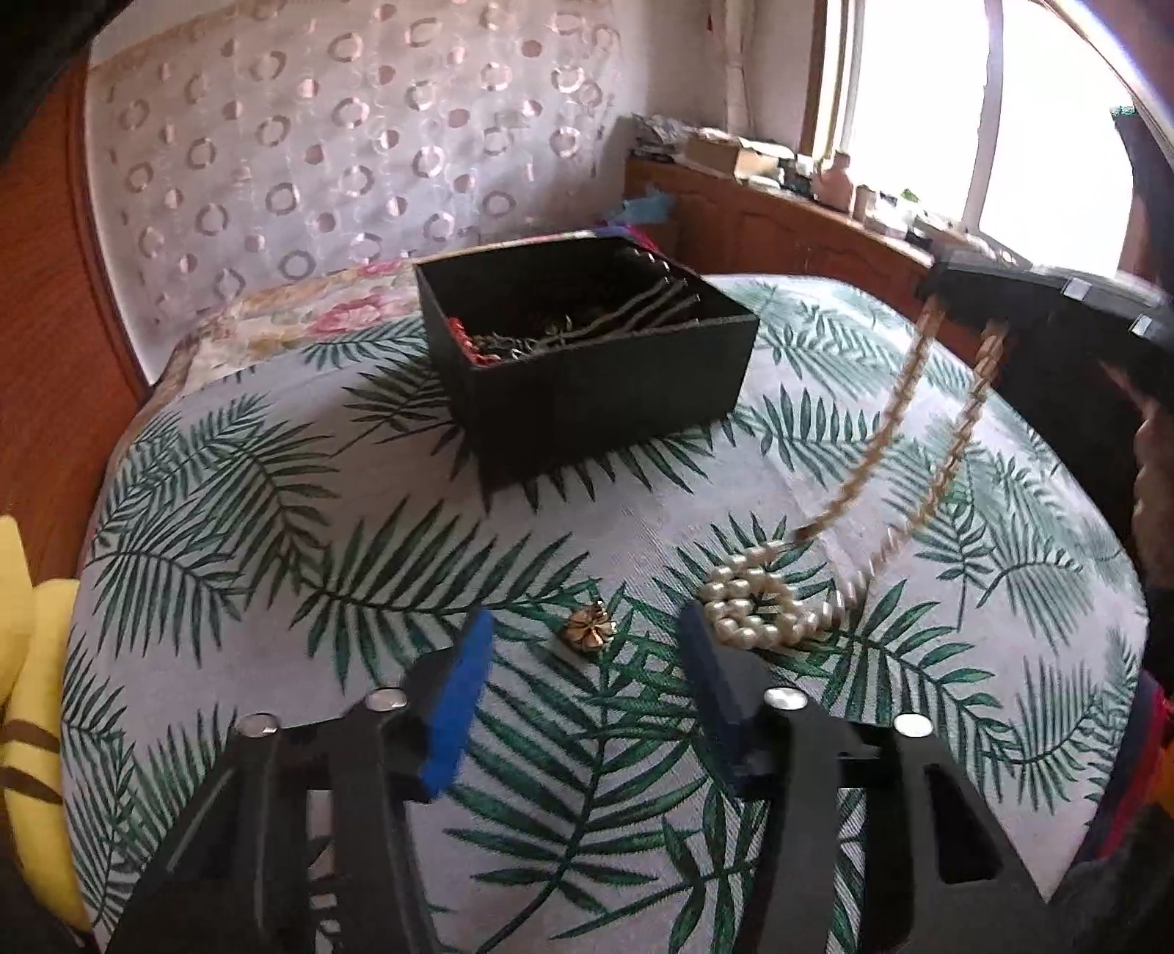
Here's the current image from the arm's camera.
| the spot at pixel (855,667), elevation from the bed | 0 cm |
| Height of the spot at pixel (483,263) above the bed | 5 cm |
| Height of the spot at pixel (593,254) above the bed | 5 cm |
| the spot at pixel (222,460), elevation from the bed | 0 cm |
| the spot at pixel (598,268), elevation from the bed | 4 cm |
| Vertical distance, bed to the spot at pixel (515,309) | 2 cm |
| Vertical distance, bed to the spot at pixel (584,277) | 3 cm |
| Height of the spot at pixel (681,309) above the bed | 4 cm |
